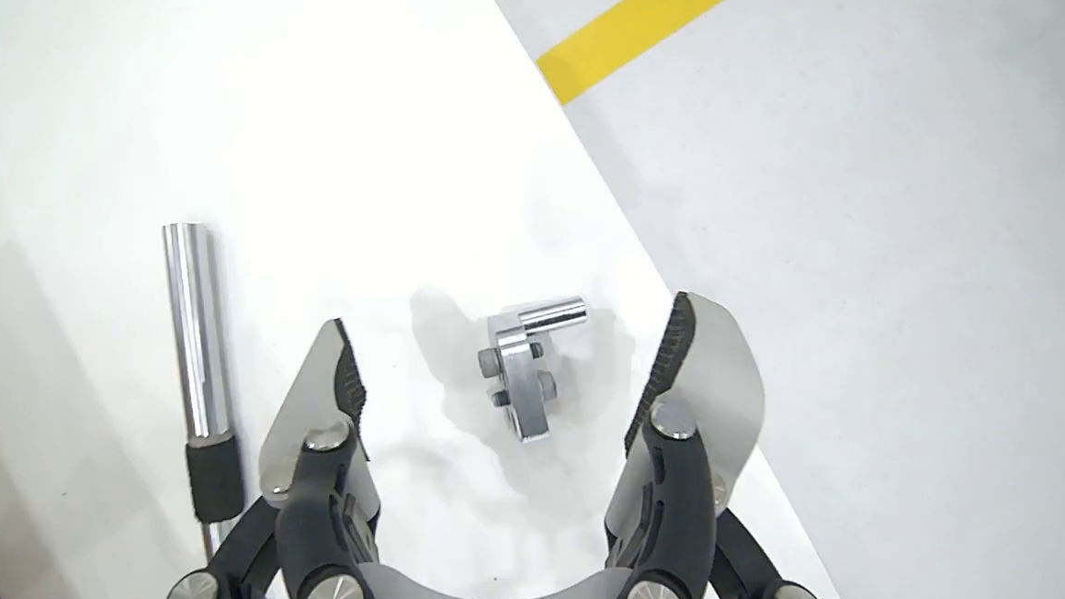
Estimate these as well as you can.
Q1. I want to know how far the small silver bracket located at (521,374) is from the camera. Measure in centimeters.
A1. 14.1

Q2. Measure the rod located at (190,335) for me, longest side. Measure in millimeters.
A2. 121

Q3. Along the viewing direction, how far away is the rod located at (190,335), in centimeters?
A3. 17.2

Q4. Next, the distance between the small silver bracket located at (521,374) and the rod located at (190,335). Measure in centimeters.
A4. 13.3

